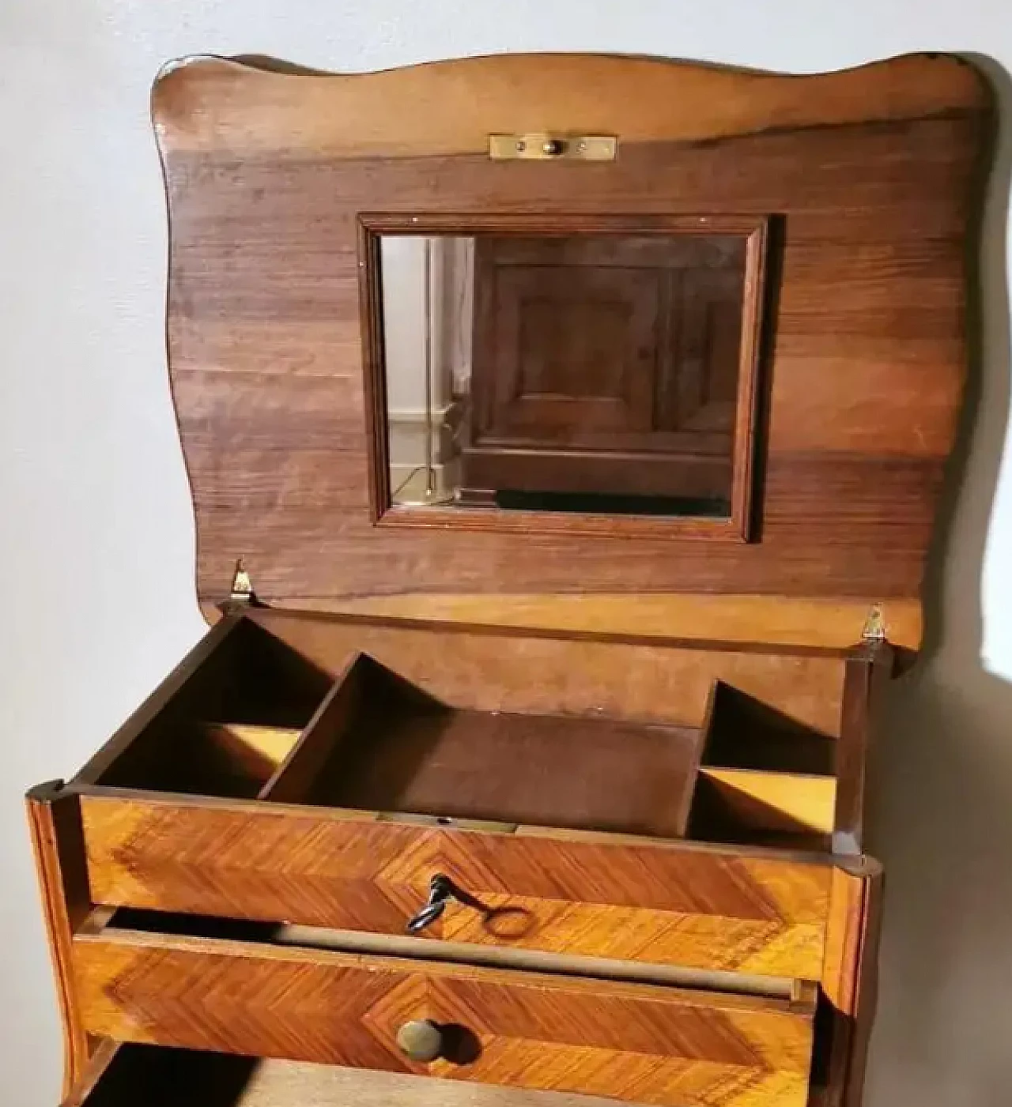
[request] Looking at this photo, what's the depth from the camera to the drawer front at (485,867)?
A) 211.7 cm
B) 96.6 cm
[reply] B
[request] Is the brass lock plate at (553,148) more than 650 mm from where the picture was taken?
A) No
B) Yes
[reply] B
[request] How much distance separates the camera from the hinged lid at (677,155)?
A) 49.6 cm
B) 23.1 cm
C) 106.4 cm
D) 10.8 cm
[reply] C
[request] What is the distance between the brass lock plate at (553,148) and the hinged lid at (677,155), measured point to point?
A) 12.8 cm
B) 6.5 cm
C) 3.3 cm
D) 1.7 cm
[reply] B
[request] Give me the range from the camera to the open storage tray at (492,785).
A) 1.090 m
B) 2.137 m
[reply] A
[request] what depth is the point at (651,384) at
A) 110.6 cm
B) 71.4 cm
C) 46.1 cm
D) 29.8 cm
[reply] A
